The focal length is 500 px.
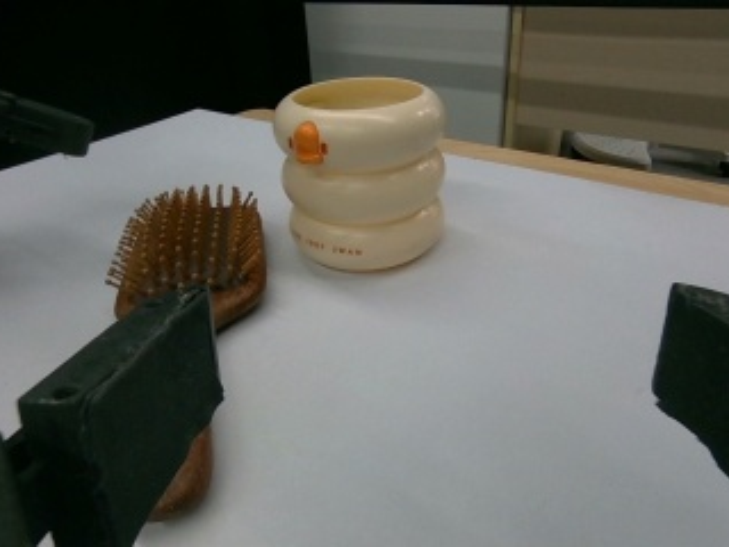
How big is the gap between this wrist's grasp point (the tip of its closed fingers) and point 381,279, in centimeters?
19.3

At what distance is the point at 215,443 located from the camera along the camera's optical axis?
0.211 metres

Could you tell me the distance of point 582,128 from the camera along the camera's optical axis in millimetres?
1392

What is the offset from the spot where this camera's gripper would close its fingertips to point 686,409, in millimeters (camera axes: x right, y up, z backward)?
(43, -18, 26)

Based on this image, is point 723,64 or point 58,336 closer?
point 58,336

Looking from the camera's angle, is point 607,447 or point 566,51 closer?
point 607,447

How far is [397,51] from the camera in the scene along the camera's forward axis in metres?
1.580

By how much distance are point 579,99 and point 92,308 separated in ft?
4.587

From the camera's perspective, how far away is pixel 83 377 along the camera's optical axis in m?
0.064

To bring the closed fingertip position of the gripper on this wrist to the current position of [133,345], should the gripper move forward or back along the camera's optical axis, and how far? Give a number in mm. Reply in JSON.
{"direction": "back", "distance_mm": 41}

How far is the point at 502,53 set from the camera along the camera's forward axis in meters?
1.382

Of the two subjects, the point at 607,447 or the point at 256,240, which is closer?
the point at 607,447

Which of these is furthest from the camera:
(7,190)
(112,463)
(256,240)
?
(7,190)

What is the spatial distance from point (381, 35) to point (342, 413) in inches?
62.89

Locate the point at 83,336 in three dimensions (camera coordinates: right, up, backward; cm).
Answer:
(-15.3, -3.4, -27.8)

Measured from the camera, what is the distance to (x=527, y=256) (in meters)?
0.313

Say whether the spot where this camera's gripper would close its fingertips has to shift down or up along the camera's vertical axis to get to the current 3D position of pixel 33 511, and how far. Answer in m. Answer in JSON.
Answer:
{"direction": "down", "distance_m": 0.021}

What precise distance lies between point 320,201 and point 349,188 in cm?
2.0

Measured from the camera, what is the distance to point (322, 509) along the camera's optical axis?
0.181m

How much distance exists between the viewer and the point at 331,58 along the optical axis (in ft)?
5.706

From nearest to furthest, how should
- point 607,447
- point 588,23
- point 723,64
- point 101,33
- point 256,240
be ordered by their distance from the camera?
point 607,447
point 256,240
point 101,33
point 723,64
point 588,23

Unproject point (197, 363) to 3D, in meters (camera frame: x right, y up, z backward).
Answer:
(-0.028, -0.015, -0.084)

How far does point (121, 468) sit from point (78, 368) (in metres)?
0.014

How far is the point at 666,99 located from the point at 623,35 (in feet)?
0.649

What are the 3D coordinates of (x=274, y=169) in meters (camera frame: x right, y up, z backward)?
(-0.084, 0.097, -0.471)

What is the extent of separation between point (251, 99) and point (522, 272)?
1.204m

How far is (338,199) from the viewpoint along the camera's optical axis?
280 mm
